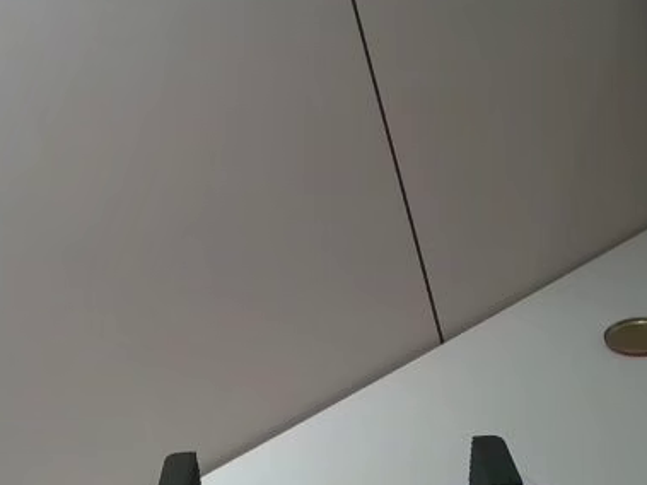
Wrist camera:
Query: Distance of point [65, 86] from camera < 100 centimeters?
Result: yes
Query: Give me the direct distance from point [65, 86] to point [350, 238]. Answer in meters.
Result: 0.296 meters
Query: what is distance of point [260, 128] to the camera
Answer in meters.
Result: 0.604 meters
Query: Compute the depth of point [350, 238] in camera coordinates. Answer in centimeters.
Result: 66.6 centimeters
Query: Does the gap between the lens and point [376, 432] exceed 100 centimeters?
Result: no
